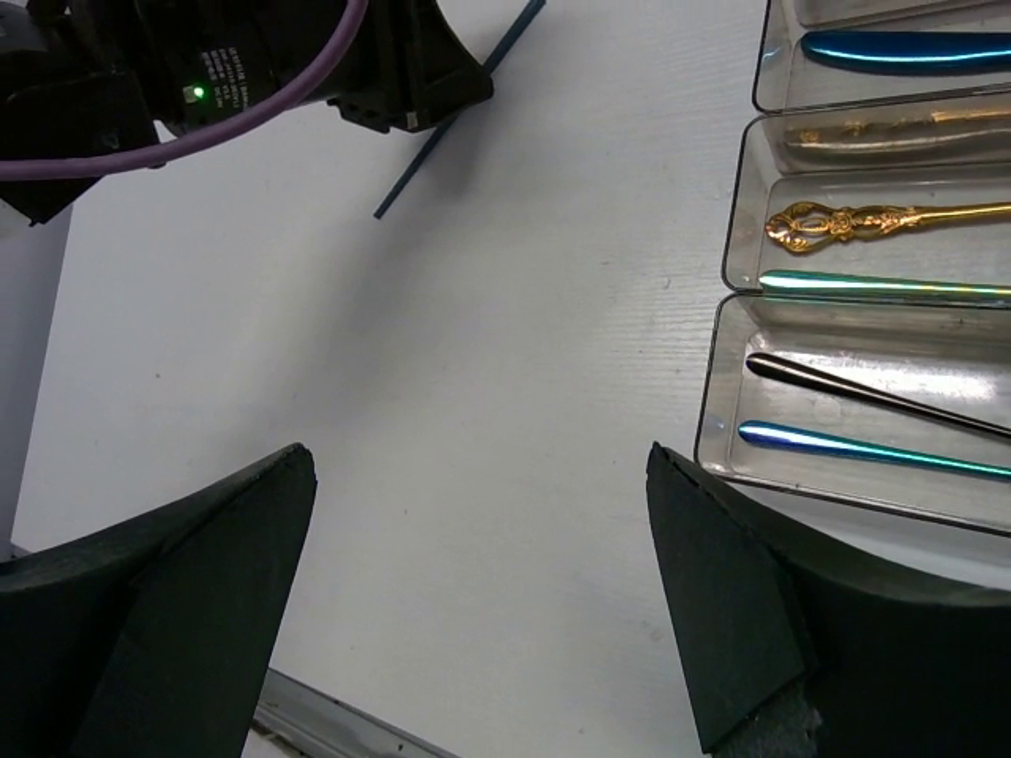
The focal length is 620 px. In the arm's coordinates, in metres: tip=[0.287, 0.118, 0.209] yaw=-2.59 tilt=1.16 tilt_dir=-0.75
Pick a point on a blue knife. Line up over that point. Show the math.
Blue knife: at (896, 54)
Where the gripper would land: (698, 487)
Gap right in the picture ~ 0.107 m
Gap up in the picture ~ 0.203 m
Picture right, in the arm's axes = (cos(yaw), sin(yaw)) = (cos(-2.59), sin(-2.59)) = (-0.852, -0.524)
Picture up, in the arm's axes = (-sin(yaw), cos(yaw)) = (0.524, -0.852)
Move = gap right * picture right + gap up * picture up = 0.107 * (-0.852, -0.524) + 0.203 * (0.524, -0.852) = (0.015, -0.229) m
Target = tip + move = (0.287, 0.118) + (0.015, -0.229) = (0.302, -0.111) m
Length of the move = sqrt(0.015**2 + (-0.229)**2) = 0.229 m
Lined up already (within 0.02 m)? 0.229 >= 0.02, so no
